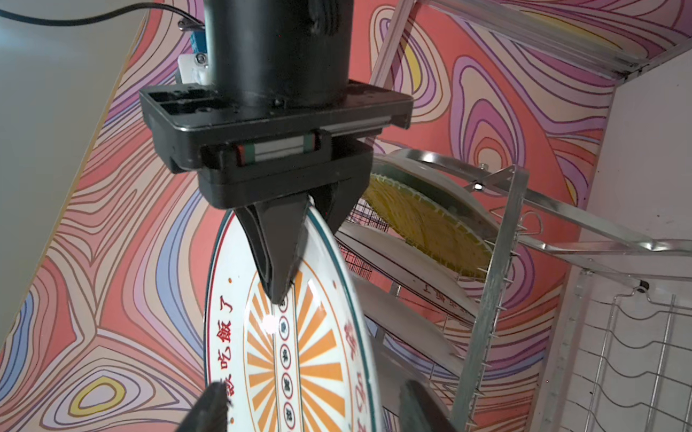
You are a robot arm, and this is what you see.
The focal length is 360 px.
At what distance from the camera does the surface at (442, 361) appear in cm? Just the number.
29.9
From this vantage point, how far off is the surface at (160, 366) in cm? Just the number.
66.0
Tell me how far into the scene the surface at (109, 165) sits, measured from the camera. Answer in cm. Just the number.
68.5
Camera-to-surface at (134, 194) range in cm? Just the number.
68.4
Compute the norm of the vector from the surface at (474, 241) to the surface at (442, 361). Answer in cm. Just the number.
9.9
Is the surface at (172, 390) further back in the scene than the surface at (474, 241)? Reply YES or NO.
YES
